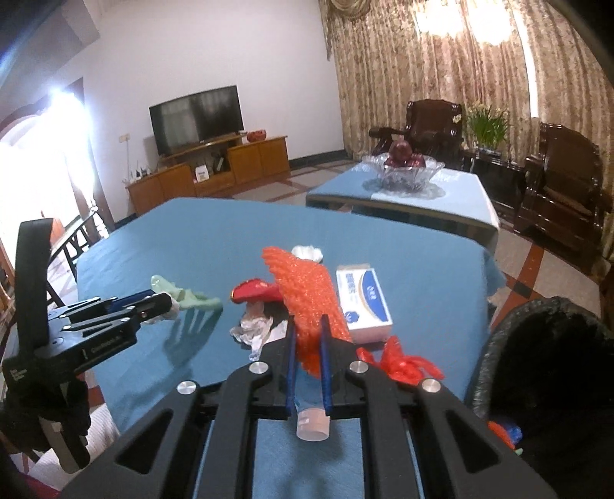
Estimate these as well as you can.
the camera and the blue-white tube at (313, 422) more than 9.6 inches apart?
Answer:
No
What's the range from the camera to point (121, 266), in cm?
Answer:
50
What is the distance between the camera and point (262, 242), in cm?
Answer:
49
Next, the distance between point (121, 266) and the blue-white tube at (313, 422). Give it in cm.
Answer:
62
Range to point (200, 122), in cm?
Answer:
229
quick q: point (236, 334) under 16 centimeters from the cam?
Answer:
No
